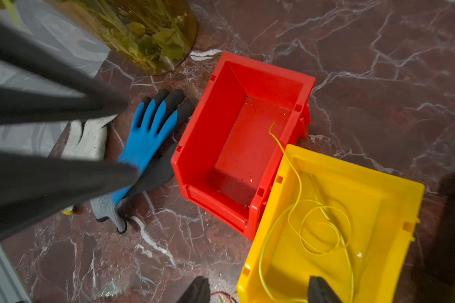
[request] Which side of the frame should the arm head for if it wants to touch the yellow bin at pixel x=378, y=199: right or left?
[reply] right
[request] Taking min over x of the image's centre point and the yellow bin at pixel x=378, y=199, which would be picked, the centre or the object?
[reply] the centre
